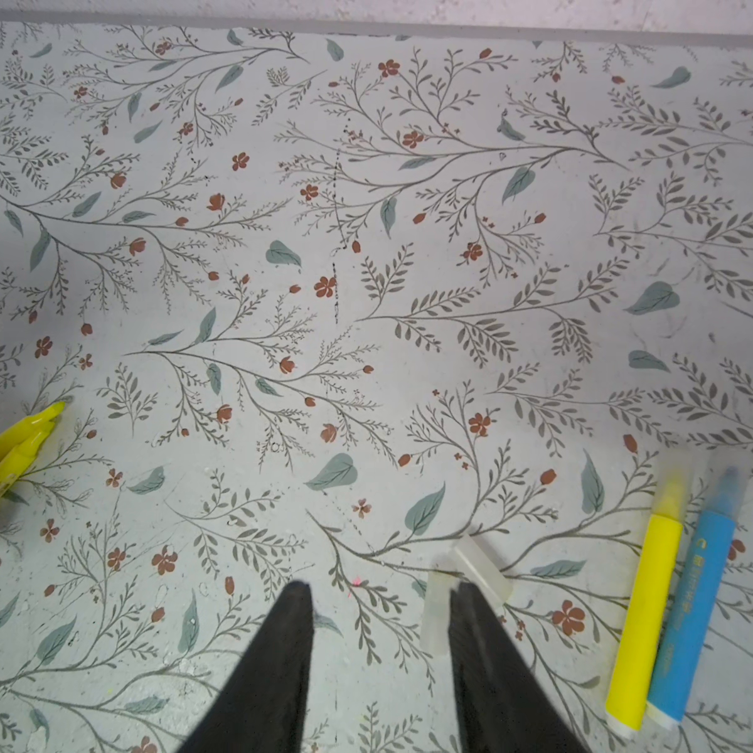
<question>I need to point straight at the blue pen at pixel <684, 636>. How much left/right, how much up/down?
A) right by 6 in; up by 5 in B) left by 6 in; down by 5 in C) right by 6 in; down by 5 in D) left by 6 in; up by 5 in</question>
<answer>C</answer>
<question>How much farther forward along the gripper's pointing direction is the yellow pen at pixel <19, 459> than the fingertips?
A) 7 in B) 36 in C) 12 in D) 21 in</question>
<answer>A</answer>
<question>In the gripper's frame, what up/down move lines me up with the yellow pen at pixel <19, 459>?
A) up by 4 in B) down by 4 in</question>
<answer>B</answer>
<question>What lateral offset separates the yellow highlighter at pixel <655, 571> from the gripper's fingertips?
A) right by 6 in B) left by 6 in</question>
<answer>A</answer>
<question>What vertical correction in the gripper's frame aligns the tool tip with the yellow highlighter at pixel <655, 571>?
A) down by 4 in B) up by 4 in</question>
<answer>A</answer>
